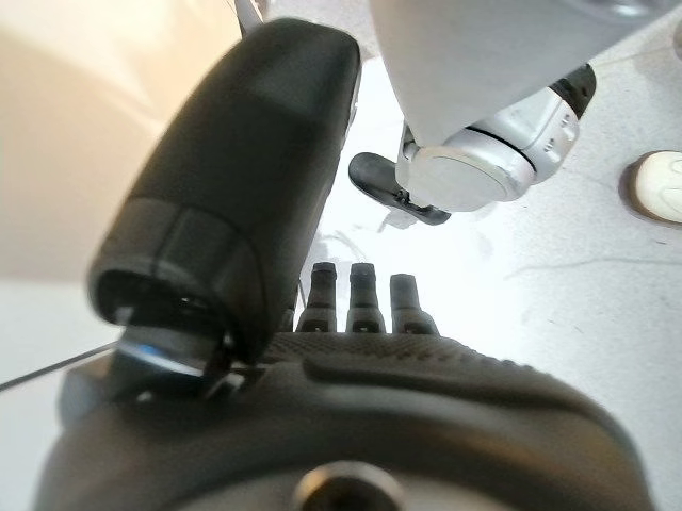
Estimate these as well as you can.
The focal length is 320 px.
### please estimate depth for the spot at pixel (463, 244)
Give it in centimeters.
Roughly 65.2 centimeters from the viewpoint.

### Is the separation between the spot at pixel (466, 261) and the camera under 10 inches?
no

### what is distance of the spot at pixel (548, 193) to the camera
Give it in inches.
24.3 inches or so.

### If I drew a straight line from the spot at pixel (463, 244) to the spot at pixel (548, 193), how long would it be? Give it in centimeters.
17.9 centimeters

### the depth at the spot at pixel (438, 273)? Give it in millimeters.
It's roughly 666 millimeters from the lens.

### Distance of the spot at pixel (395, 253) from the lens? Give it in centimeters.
Approximately 68.6 centimeters.

